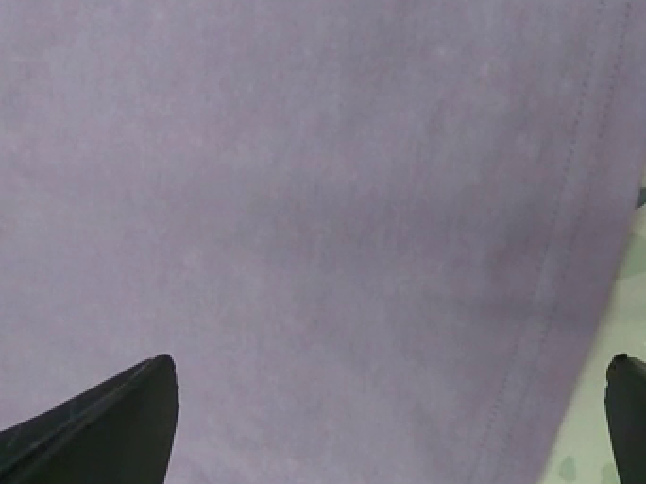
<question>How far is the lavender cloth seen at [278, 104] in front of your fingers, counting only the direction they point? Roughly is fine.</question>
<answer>9 cm</answer>
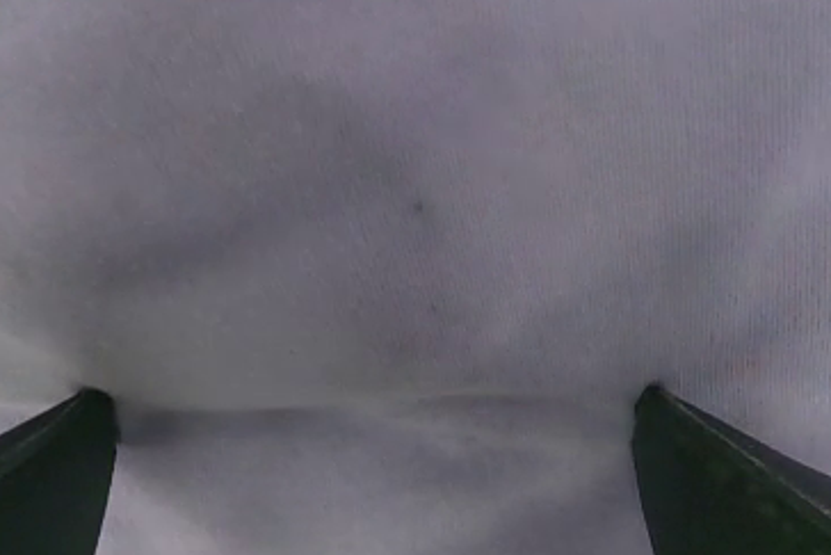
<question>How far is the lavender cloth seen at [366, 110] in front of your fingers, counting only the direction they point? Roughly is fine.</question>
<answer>2 cm</answer>
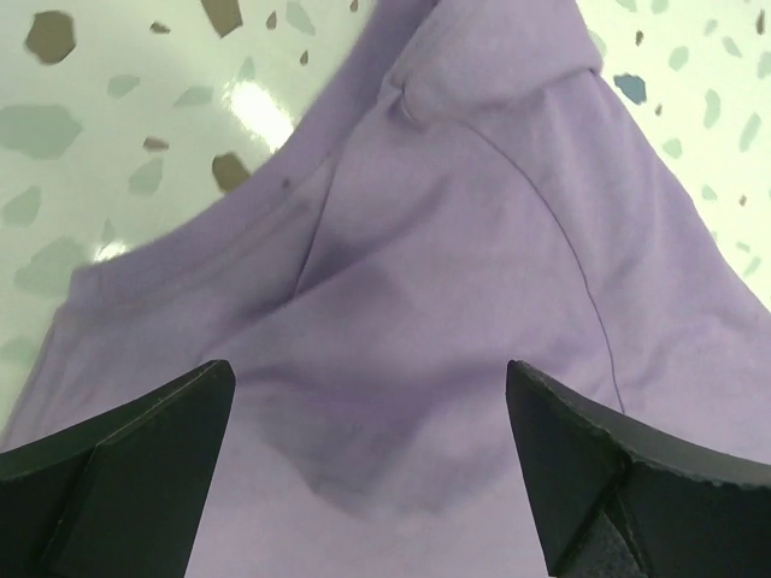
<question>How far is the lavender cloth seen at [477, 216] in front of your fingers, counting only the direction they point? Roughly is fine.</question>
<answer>9 cm</answer>
